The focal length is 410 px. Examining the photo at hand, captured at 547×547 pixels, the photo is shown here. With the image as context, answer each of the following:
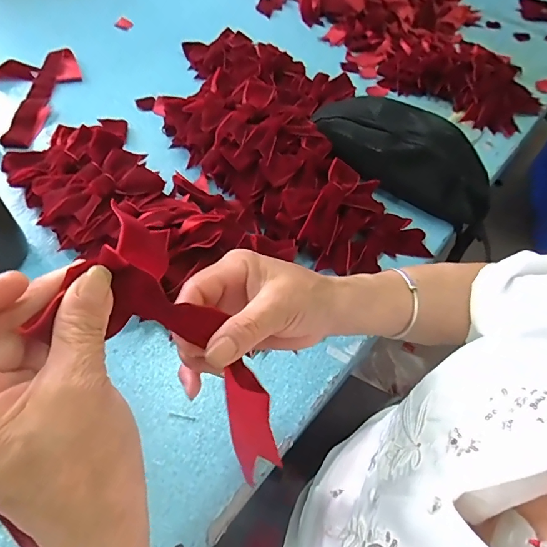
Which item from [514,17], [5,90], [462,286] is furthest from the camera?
[514,17]

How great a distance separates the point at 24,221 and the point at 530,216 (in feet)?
4.726

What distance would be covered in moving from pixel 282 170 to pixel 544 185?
1.176 metres

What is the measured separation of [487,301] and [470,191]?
0.238 m

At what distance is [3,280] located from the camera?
0.169 meters

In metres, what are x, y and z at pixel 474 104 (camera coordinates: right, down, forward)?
(0.337, -0.282, 0.690)

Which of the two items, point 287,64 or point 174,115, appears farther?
point 287,64

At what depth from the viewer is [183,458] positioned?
0.379 m

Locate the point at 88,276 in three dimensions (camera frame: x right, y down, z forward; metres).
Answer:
(-0.083, 0.002, 0.185)

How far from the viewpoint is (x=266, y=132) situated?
0.517m

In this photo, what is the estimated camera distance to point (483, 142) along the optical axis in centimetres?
67.4

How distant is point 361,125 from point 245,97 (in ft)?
0.549

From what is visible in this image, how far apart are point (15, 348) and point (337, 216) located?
1.258 ft

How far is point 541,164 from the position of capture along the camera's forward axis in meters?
1.274

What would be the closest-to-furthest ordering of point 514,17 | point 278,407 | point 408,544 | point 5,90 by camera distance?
point 408,544 → point 278,407 → point 5,90 → point 514,17

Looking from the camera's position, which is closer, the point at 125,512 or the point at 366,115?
the point at 125,512

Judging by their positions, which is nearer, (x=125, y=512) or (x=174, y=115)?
(x=125, y=512)

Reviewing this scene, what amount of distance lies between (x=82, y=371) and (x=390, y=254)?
43.5cm

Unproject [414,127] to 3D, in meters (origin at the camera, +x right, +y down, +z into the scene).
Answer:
(0.191, -0.198, 0.561)

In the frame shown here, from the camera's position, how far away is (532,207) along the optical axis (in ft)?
4.417

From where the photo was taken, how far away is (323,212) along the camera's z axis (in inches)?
19.06

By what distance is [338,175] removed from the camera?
1.690 feet

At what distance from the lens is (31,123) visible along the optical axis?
2.031 feet
